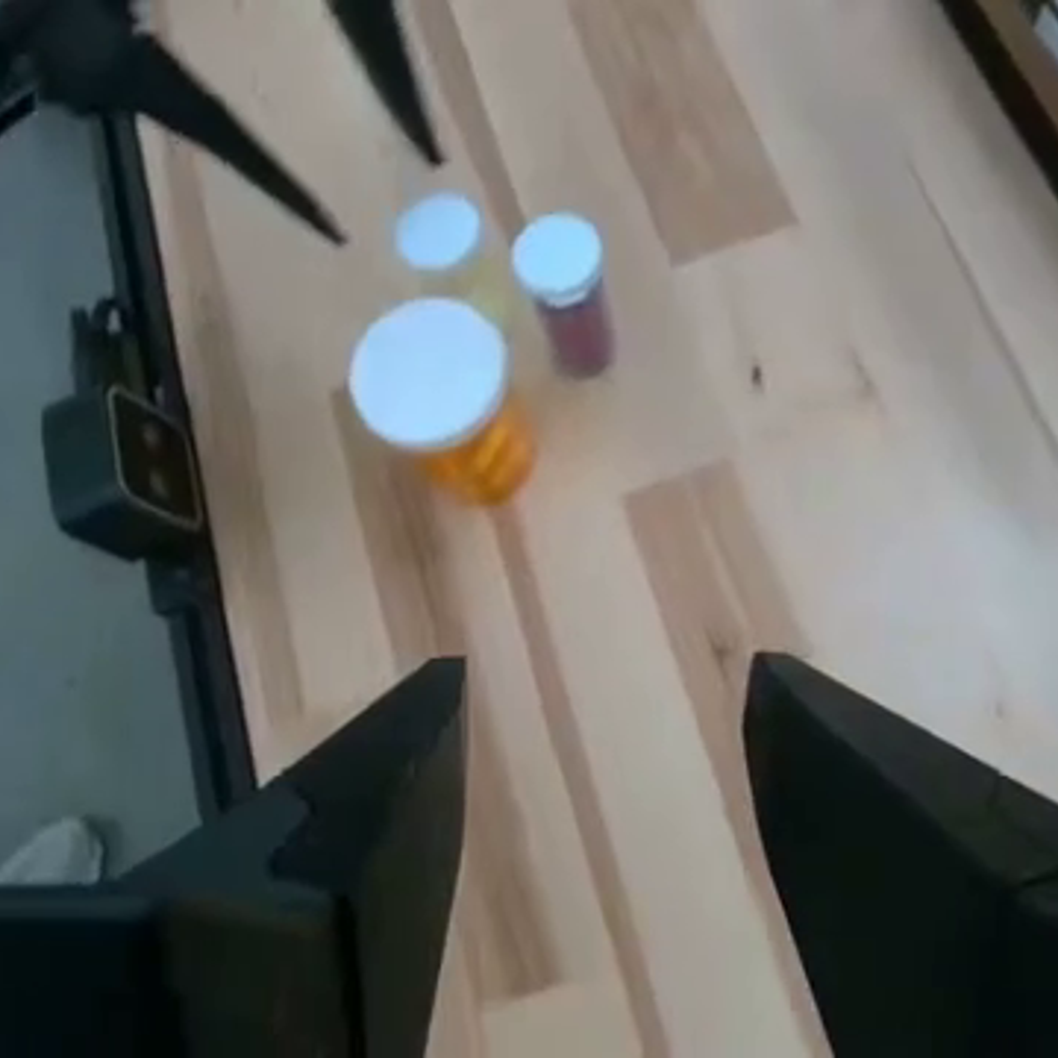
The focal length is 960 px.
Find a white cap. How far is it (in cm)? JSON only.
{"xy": [433, 351], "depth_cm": 26.8}
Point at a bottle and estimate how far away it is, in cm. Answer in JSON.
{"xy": [556, 245], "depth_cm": 27.6}
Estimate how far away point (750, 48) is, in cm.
35.5
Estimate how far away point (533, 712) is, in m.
0.300
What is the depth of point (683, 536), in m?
0.307
